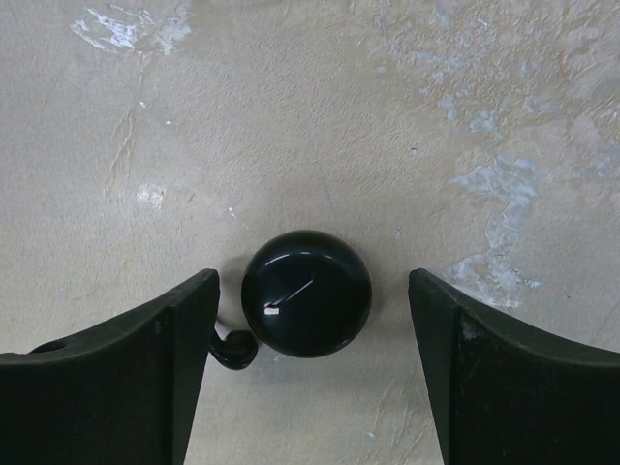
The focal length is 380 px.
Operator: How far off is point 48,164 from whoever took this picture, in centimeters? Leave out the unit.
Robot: 15.4
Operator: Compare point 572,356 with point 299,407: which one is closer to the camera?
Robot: point 572,356
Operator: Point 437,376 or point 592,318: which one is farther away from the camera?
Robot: point 592,318
